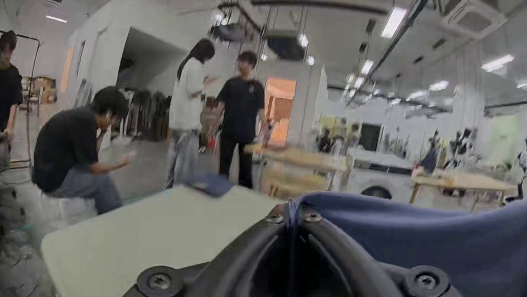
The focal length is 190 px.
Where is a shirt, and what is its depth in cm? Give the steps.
Pixel: (244, 96)
Edge pixels: (229, 137), (248, 80)
Size in pixels = sqrt((248 - 229)**2 + (137 - 80)**2) = 60 px
Actual size ~ 71.2 cm
Depth = focal length * actual size / size in pixels = 190 * 71.2 / 60 = 225.5 cm
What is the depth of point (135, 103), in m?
3.419
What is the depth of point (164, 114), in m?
4.016
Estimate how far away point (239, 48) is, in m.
6.322
